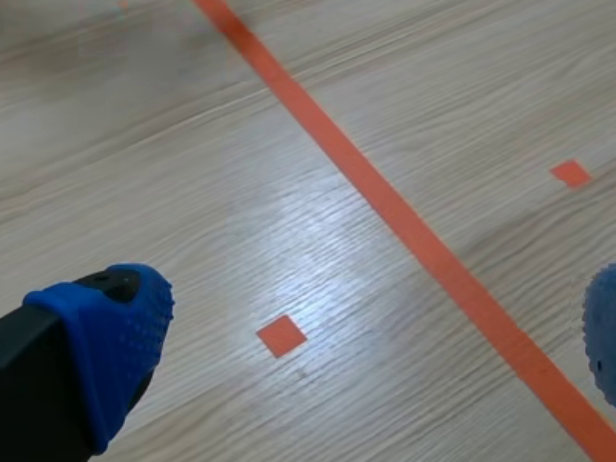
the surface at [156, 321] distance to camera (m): 0.112
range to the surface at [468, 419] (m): 0.297
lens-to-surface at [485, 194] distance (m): 0.379
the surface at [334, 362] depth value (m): 0.317
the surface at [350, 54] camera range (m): 0.457
